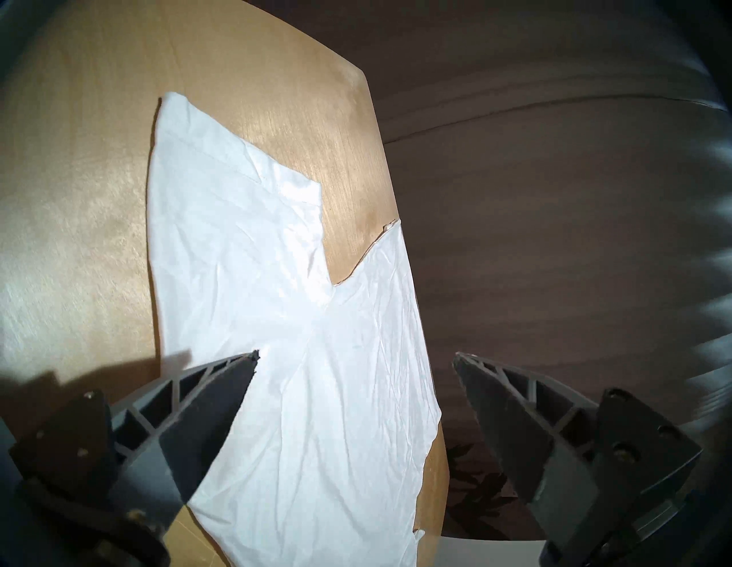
[INFO] depth to pixel 463,260: 109 cm
[INFO] depth separation pixel 617,276 to pixel 458,517: 27 cm
[INFO] Euclidean pixel 253,325–pixel 535,265: 110 cm
[INFO] pixel 569,309 z distance from camera: 102 cm
[INFO] pixel 135,194 / pixel 463,260 distance: 110 cm
